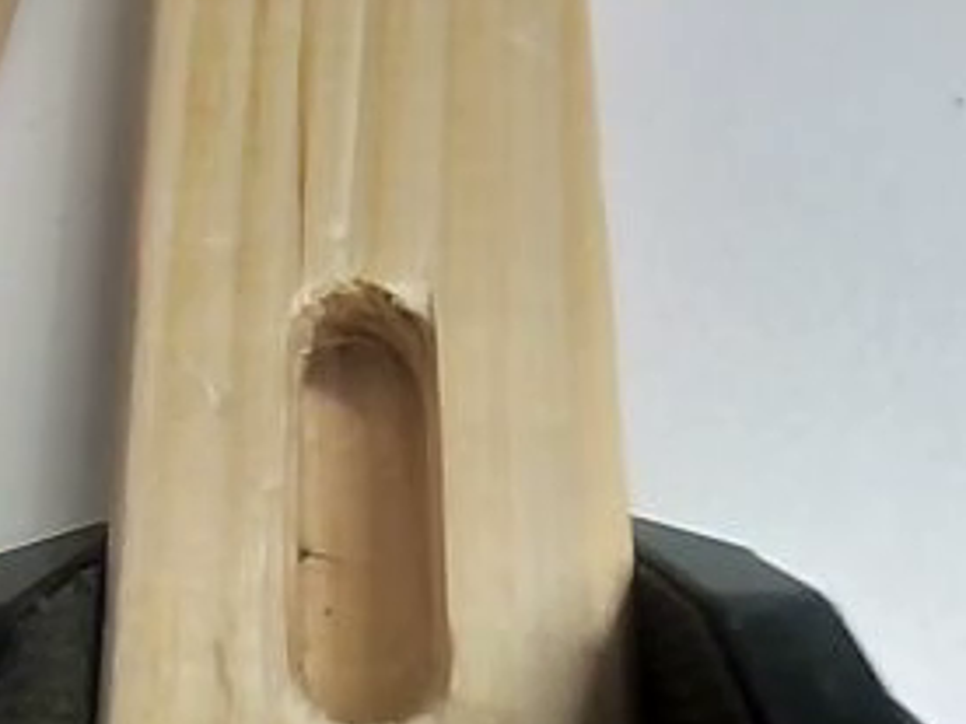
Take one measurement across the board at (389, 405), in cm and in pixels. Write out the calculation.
True size: about 4.0 cm
Opposite edges: (127, 405), (617, 405)
Size in pixels = 617 - 127 = 490 px
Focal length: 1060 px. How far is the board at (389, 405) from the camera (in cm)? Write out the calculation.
Distance from the camera = focal length * true size / size in pixels = 1060 * 4.0 / 490 = 8.7 cm
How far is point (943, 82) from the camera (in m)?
0.13
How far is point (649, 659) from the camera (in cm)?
7.7
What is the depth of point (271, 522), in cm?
8.1
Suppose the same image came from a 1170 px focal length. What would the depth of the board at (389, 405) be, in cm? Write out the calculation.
Distance from the camera = focal length * true size / size in pixels = 1170 * 4.0 / 490 = 9.6 cm
